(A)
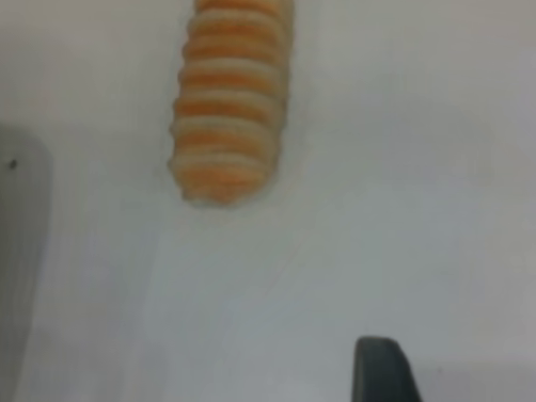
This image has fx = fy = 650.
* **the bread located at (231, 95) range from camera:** 0.364 m
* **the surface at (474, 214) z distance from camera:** 0.375 m
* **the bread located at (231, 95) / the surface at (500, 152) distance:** 0.159 m
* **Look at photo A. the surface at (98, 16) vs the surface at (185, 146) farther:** The surface at (98, 16)
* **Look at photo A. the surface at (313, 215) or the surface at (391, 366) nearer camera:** The surface at (391, 366)
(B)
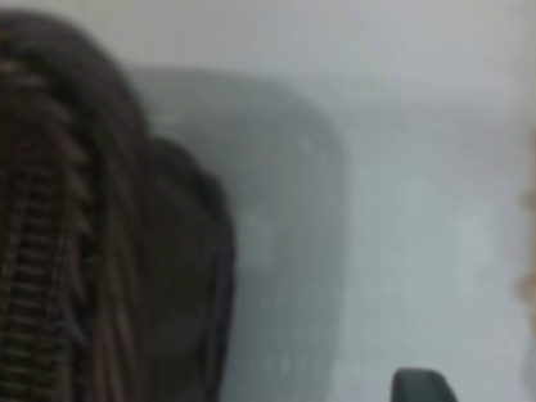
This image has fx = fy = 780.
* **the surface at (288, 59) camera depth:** 0.245 m
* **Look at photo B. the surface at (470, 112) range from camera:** 0.218 m
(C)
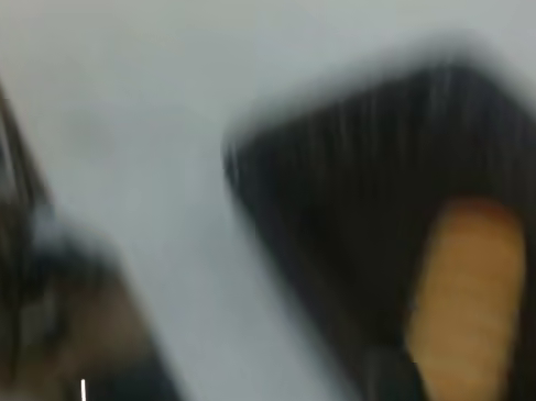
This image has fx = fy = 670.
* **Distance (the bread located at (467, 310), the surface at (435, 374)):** 0.050 m
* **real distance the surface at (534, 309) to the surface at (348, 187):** 0.154 m
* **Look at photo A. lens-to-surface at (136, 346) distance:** 0.365 m
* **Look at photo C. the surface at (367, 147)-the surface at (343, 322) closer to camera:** The surface at (343, 322)
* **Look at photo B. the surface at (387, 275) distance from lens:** 0.223 m
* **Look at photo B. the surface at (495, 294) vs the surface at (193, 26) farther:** The surface at (193, 26)
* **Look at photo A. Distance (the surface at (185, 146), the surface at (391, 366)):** 0.268 m
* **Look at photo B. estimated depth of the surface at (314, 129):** 0.239 m
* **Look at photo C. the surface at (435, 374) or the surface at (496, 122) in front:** The surface at (435, 374)
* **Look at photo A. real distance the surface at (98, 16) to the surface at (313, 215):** 0.198 m
